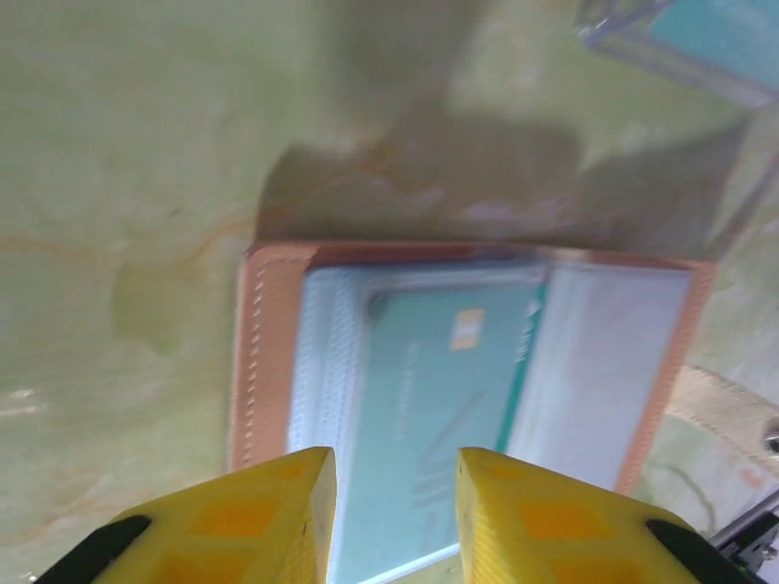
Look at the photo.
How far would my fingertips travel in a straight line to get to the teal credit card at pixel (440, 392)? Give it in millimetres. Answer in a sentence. Distance from the claw tips to the teal credit card at pixel (440, 392) is estimated at 28 mm.
